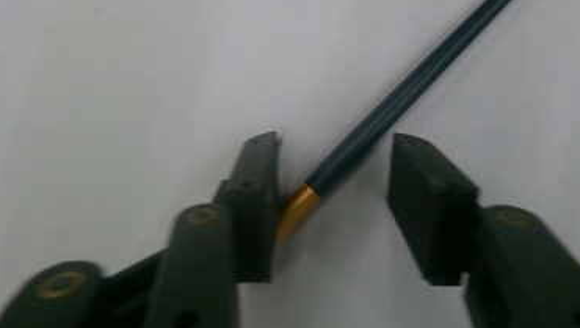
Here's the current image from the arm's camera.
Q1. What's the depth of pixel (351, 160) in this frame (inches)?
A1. 4.3 inches

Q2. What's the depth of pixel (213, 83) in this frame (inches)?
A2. 4.5 inches

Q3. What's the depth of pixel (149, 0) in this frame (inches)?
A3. 4.5 inches

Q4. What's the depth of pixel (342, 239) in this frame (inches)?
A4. 4.5 inches

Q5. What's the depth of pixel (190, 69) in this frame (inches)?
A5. 4.5 inches

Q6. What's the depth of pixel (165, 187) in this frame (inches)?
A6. 4.5 inches

